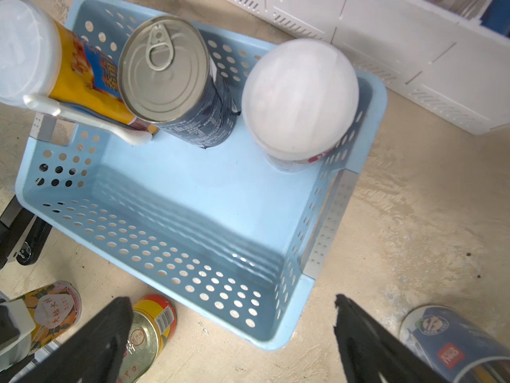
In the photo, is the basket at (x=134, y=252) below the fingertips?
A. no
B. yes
A

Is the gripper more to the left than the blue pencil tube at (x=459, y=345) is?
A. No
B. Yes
B

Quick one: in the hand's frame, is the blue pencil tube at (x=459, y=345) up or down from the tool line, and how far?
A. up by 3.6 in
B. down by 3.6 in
B

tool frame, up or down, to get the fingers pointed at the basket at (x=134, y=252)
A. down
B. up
A

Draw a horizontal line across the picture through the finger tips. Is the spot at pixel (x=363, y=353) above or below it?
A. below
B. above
A

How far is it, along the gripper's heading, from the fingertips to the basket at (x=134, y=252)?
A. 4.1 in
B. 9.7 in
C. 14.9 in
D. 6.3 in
A

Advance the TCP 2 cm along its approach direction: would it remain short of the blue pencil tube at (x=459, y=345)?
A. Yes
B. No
A

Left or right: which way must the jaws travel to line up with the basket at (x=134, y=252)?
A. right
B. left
B

